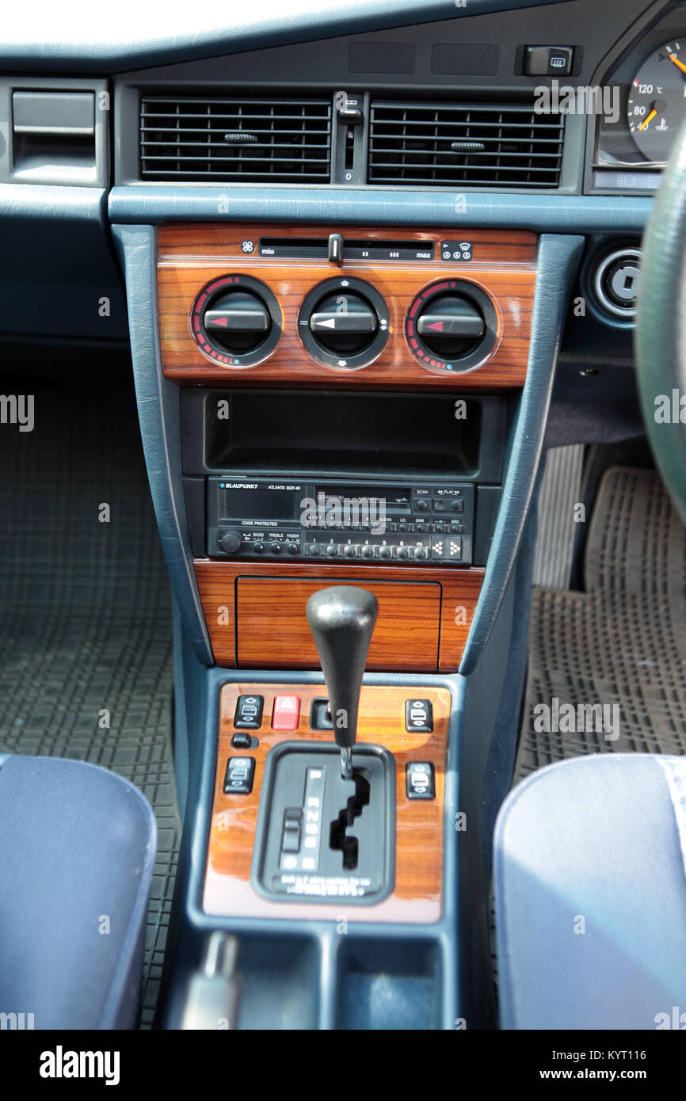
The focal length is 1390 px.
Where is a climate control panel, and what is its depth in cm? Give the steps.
Location: (346, 306)
Edges: (158, 299), (531, 310)
Span in the image = √((531 − 158)² + (310 − 299)²) = 373 px
Actual span ≈ 25.6 cm
Distance = focal length × actual span ÷ span in the image = 1390 × 25.6 ÷ 373 = 95.4 cm
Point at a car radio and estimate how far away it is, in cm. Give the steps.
Location: (339, 521)
Edges: (207, 516), (471, 523)
Span in the image = √((471 − 207)² + (523 − 516)²) = 264 px
Actual span ≈ 19.0 cm
Distance = focal length × actual span ÷ span in the image = 1390 × 19.0 ÷ 264 = 100.0 cm
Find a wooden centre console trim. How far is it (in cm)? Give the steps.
Location: (386, 276)
Edges: (161, 299), (531, 306)
Span in the image = √((531 − 161)² + (306 − 299)²) = 370 px
Actual span ≈ 25.4 cm
Distance = focal length × actual span ÷ span in the image = 1390 × 25.4 ÷ 370 = 95.4 cm
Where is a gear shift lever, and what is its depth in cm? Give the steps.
Location: (344, 655)
Edges: (341, 584), (346, 779)
Span in the image = √((346 − 341)² + (779 − 584)²) = 195 px
Actual span ≈ 12.0 cm
Distance = focal length × actual span ÷ span in the image = 1390 × 12.0 ÷ 195 = 85.5 cm
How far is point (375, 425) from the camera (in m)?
1.01
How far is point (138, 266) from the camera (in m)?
0.95
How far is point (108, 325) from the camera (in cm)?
107.3
